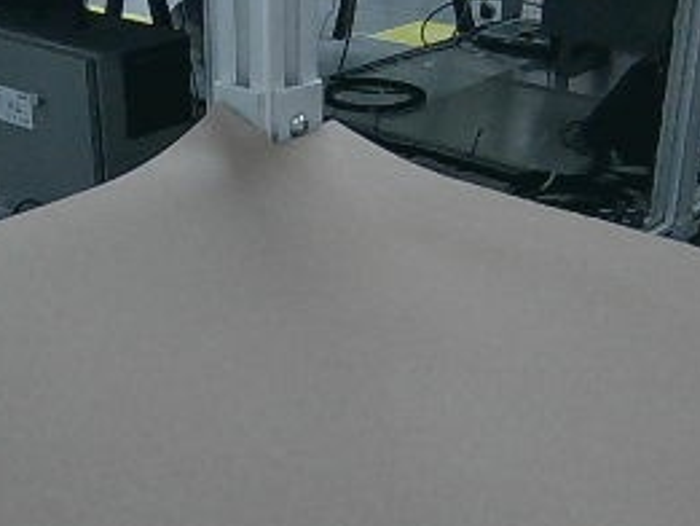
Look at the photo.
<question>How far is the spot at (427, 269) from where the picture was taken? Measure in cm.</question>
<answer>Somewhere near 42.1 cm.</answer>
<question>How far is the spot at (290, 213) from where the picture was taken? Measure in cm.</question>
<answer>Somewhere near 46.2 cm.</answer>
<question>How far is the spot at (223, 452) from where the picture was taken? Measure in cm.</question>
<answer>Somewhere near 31.6 cm.</answer>
<question>How far is the spot at (655, 417) from where the picture was taken? Measure in cm.</question>
<answer>Somewhere near 33.6 cm.</answer>
<question>How far is the spot at (642, 414) from where the picture was taken? Measure in cm.</question>
<answer>Somewhere near 33.8 cm.</answer>
<question>How far is the spot at (350, 468) from where the picture was taken? Measure in cm.</question>
<answer>Somewhere near 31.0 cm.</answer>
